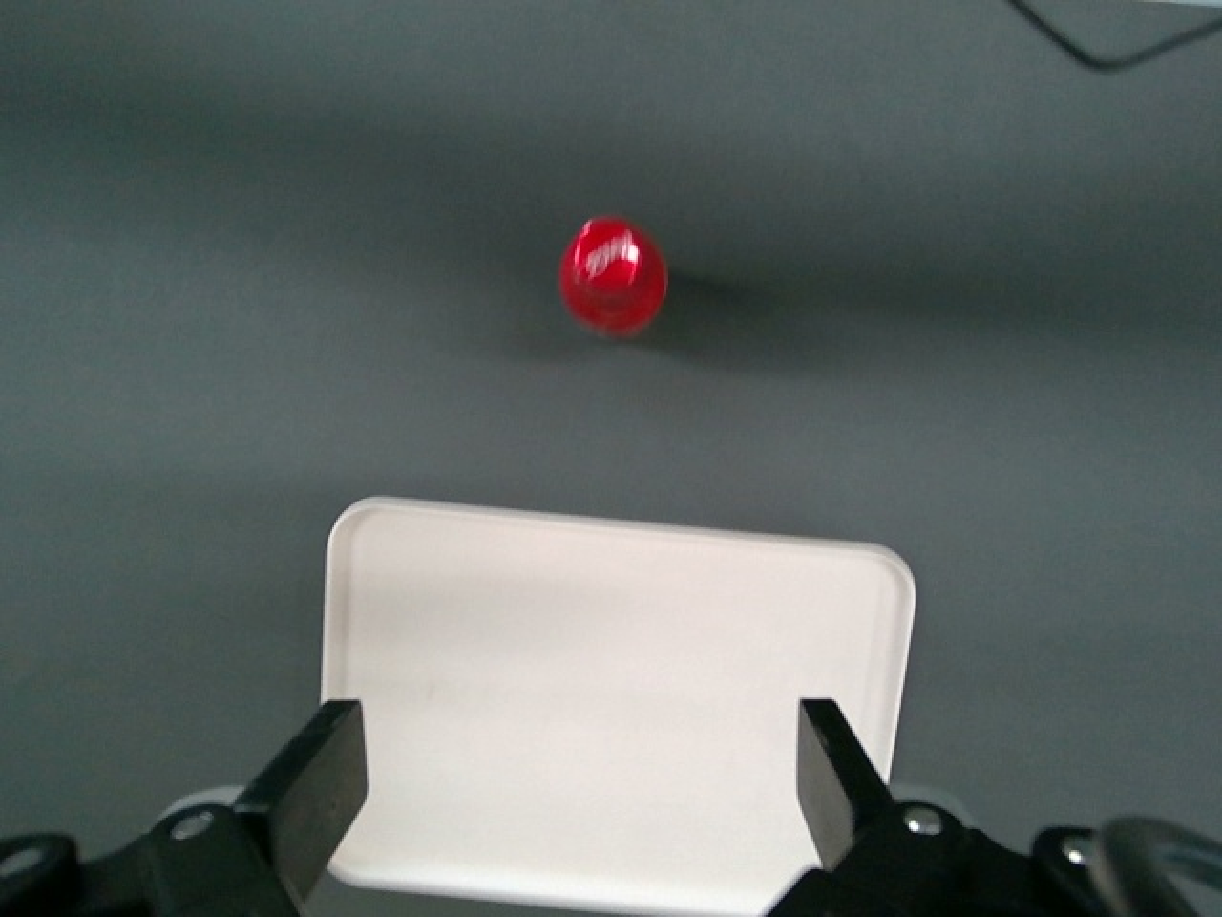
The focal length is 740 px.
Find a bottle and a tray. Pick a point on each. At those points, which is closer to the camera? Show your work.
Bottle: at (613, 279), depth ≈ 32.8 cm
Tray: at (611, 669), depth ≈ 48.4 cm
Comparison: 32.8 < 48.4
Closer to the camera: bottle
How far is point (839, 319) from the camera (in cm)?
46.1
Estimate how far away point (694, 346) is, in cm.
46.3
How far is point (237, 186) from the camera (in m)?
0.457
